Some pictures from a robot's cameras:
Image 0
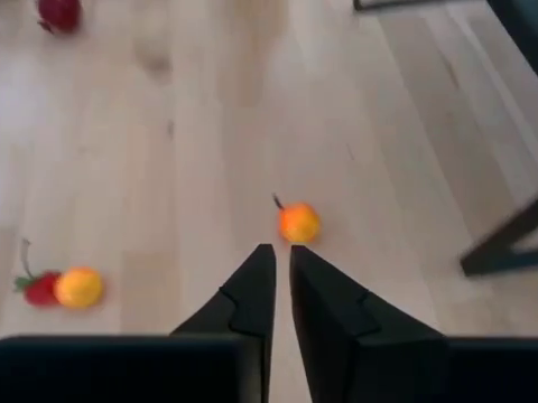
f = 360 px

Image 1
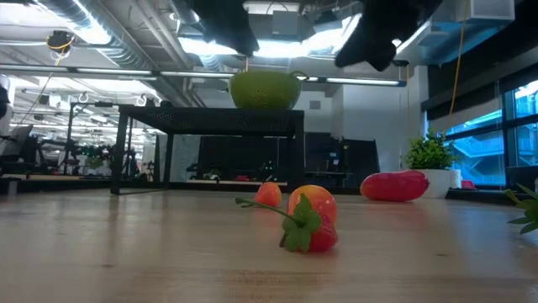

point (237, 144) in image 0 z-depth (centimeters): 34.3
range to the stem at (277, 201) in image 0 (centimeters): 31.4
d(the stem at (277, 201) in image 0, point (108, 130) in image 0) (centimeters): 18.6
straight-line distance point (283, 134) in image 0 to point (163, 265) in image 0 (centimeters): 16.2
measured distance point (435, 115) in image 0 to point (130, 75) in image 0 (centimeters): 31.5
